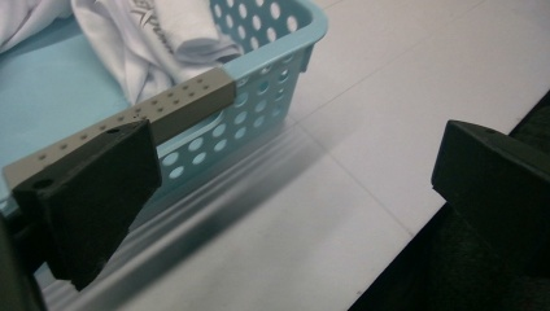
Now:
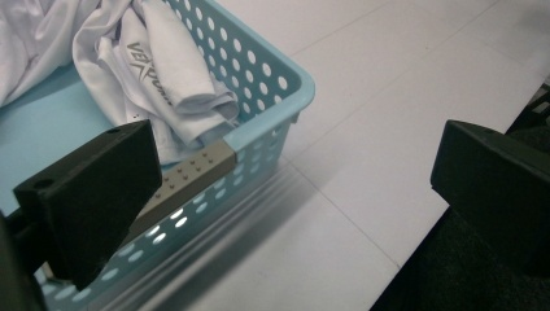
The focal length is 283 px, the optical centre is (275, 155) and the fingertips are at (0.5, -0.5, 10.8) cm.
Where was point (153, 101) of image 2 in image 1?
[154, 49]
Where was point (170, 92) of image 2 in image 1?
[170, 36]
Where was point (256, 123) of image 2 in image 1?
[260, 53]
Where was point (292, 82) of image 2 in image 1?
[302, 20]
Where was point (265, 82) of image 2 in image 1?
[273, 26]
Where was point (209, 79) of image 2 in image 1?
[213, 25]
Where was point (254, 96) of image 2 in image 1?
[261, 45]
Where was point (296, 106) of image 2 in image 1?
[306, 39]
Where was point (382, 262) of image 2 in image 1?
[393, 229]
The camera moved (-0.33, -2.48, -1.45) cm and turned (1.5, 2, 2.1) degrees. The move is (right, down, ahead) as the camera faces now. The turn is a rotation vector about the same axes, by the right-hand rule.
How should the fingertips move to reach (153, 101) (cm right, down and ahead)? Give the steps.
Same point in image 1: (154, 49)
Lens distortion: small
Without the rotation = (154, 49) rotated by (-1.5, -2, -2.1) degrees = (140, 60)
Shift in y = 60 - 101 = -41 px
Pixels from centre = 60 - 155 = -95 px
Depth = (focal length * move down - pixels from centre * move ahead) / shift = (283 * (-2.48) - (-95) * (-1.45)) / (-41) = (-701.84 - 137.75) / (-41) = -839.59 / (-41) = 20.5 cm
Right of the camera = (x - centre x) * depth / focal length = (153 - 275) * 20.5 / 283 = -8.8 cm
Down from the camera = (y - centre y) * depth / focal length = (101 - 155) * 20.5 / 283 = -3.9 cm
From the fingertips = (right, down, depth) - fingertips = (-8.8, -3.9, 20.5) - (0.5, -0.5, 10.8) = (-9.3, -3.4, 9.7) cm
Would closing now pinch that exact spot? no
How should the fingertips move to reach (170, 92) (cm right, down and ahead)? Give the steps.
Same point in image 1: (170, 36)
Lens distortion: small
Without the rotation = (170, 36) rotated by (-1.5, -2, -2.1) degrees = (156, 47)
Shift in y = 47 - 92 = -45 px
Pixels from centre = 47 - 155 = -108 px
Depth = (focal length * move down - pixels from centre * move ahead) / shift = (283 * (-2.48) - (-108) * (-1.45)) / (-45) = (-701.84 - 156.6) / (-45) = -858.44 / (-45) = 19.1 cm
Right of the camera = (x - centre x) * depth / focal length = (170 - 275) * 19.1 / 283 = -7.1 cm
Down from the camera = (y - centre y) * depth / focal length = (92 - 155) * 19.1 / 283 = -4.3 cm
From the fingertips = (right, down, depth) - fingertips = (-7.1, -4.3, 19.1) - (0.5, -0.5, 10.8) = (-7.6, -3.8, 8.3) cm
Would closing now pinch that exact spot? no
